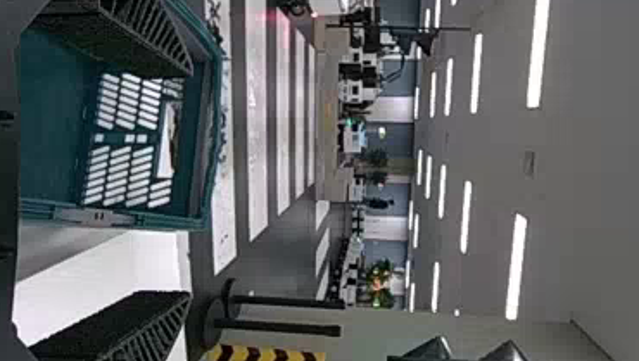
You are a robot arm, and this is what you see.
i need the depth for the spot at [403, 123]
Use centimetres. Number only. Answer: 1308.3
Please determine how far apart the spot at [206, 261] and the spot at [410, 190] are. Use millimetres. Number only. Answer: 11570
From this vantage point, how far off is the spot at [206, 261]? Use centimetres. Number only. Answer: 248.3
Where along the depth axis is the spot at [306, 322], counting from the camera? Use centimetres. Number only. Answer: 298.3
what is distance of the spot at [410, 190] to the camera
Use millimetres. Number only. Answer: 13339
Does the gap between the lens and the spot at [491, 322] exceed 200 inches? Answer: nope
